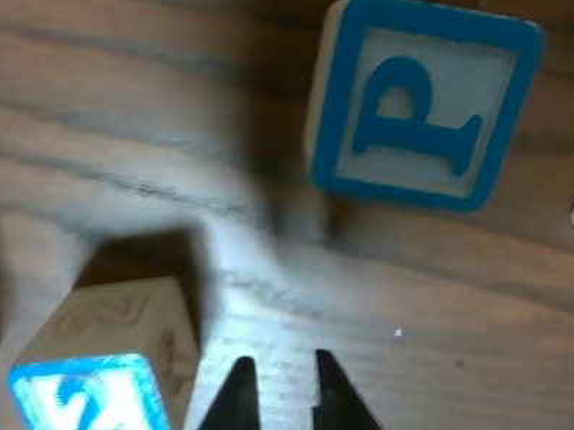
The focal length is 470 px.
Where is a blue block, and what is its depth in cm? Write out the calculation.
Position in the image: (89, 398)
Opposite edges: (27, 421), (161, 405)
Size in pixels = √((161 − 27)² + (421 − 405)²) = 135 px
Physical size ≈ 2.9 cm
Depth = focal length × physical size / size in pixels = 470 × 2.9 / 135 = 10.1 cm
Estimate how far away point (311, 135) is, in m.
0.078
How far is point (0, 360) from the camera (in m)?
0.130
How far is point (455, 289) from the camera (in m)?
0.117
